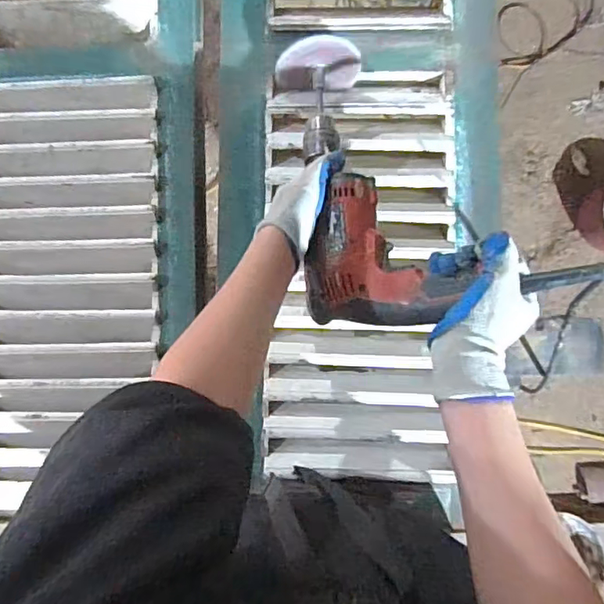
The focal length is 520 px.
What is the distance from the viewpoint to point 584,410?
1.357 meters

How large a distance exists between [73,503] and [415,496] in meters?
0.445

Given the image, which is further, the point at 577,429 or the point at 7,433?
the point at 577,429

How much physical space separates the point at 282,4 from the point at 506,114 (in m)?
0.930

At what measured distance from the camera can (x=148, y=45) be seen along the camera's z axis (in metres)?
0.641

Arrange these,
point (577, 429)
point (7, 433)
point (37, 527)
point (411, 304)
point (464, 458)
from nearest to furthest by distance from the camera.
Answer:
point (37, 527) < point (464, 458) < point (411, 304) < point (7, 433) < point (577, 429)

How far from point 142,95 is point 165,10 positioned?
11.8 cm

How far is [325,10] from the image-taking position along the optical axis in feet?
2.109

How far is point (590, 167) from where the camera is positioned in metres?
1.395

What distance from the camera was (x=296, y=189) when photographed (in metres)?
0.491

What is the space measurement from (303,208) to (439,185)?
226 millimetres

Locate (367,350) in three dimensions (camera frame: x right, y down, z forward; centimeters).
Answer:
(7.4, 5.5, 61.2)

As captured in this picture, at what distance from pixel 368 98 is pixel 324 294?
0.280 meters

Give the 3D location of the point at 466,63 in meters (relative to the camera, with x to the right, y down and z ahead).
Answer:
(0.195, -0.284, 0.621)

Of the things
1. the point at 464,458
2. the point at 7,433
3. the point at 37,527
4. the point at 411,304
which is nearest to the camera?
the point at 37,527

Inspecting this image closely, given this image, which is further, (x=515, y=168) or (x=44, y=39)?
(x=515, y=168)

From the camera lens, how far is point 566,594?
0.347 m

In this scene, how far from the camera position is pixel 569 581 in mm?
349

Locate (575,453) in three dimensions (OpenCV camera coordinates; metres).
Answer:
(0.681, 0.376, 1.366)

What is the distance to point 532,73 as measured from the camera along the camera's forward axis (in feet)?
4.511

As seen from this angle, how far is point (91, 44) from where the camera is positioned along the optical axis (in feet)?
2.121

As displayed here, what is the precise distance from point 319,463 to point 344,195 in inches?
11.88

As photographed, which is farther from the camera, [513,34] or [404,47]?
[513,34]
